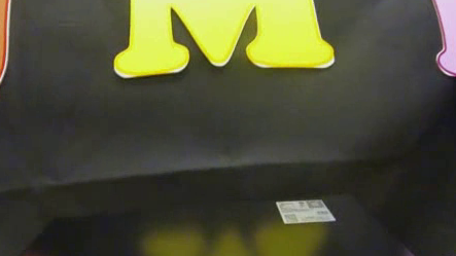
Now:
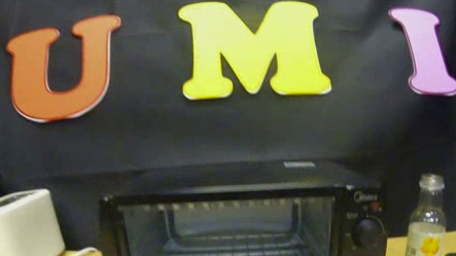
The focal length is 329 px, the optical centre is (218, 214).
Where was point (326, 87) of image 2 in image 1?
[328, 59]
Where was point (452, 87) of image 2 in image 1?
out of view
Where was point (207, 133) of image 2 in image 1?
[151, 127]
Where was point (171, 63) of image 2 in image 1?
[97, 26]
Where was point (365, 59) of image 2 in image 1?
[381, 24]
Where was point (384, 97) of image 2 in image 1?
[405, 77]
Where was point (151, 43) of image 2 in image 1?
[69, 1]
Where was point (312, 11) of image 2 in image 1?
out of view
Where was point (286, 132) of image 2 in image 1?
[268, 124]
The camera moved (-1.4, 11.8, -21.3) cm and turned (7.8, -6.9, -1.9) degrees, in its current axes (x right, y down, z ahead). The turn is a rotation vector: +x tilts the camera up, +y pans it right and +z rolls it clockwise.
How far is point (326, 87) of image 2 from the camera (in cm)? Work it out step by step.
In image 1: (328, 59)
Lens distortion: too large to triangulate
Estimated depth: about 63.7 cm
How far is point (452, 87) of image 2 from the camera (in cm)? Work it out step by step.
In image 1: out of view, so can't triangulate
Estimated depth: about 59.8 cm
